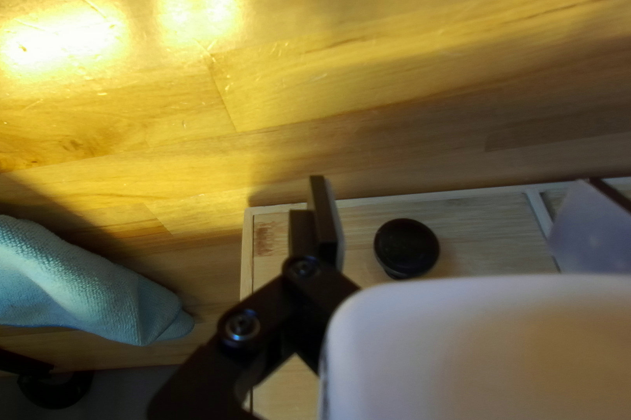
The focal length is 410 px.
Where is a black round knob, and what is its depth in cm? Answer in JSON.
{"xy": [405, 242], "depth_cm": 19.5}
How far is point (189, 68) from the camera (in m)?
0.167
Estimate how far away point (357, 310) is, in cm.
7.2
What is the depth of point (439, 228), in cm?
22.3
